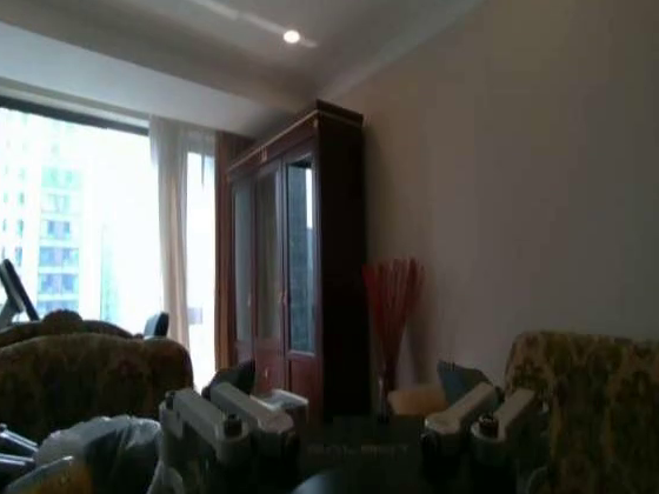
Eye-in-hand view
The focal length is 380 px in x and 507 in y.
Operator: What distance separates point (x=268, y=72) from the camera? Reply in plain English.
Robot: It's roughly 3.20 m from the lens.
Operator: Find which of point (x=560, y=72) and point (x=255, y=208) lies farther from the camera. Reply in plain English.
Robot: Point (x=255, y=208) is the more distant one.
Operator: how far away is point (x=270, y=254) from the camera in this shot
Reply in plain English.
Robot: 3.13 m or so.
